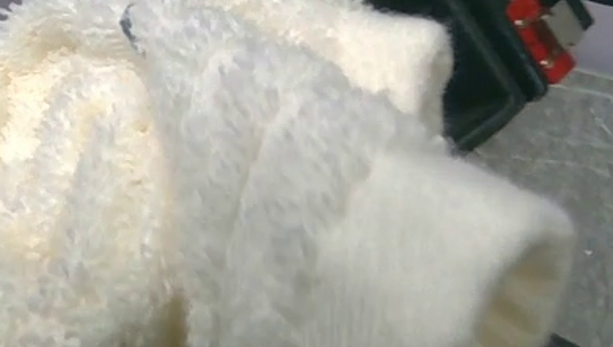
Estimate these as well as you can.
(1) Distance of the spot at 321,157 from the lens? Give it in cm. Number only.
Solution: 6.7
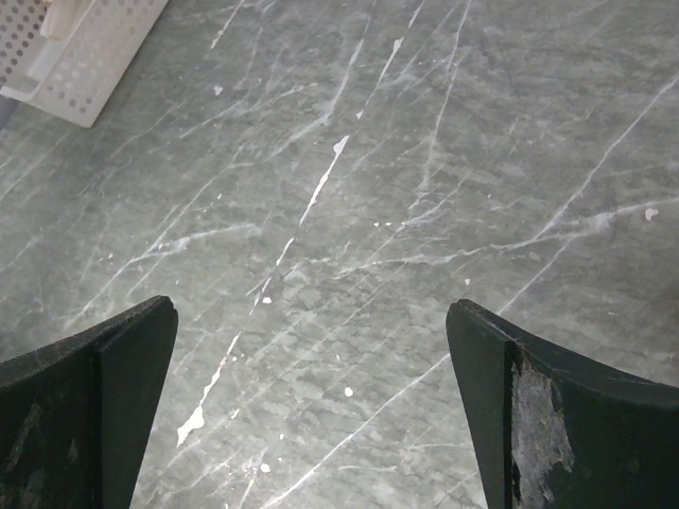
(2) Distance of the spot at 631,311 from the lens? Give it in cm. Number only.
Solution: 32.9
